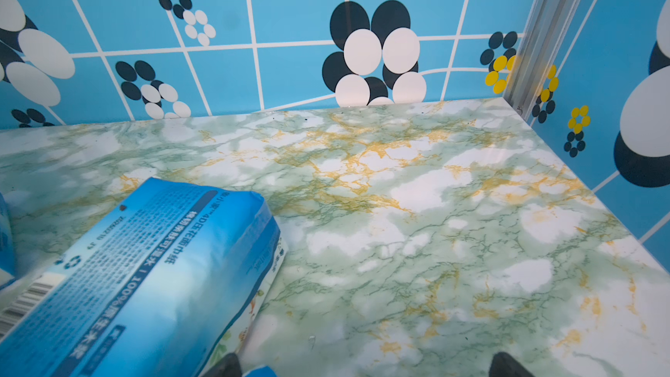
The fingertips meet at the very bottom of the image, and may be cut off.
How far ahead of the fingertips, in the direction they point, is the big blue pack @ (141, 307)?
2.3 centimeters
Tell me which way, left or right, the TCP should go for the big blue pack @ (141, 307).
Left
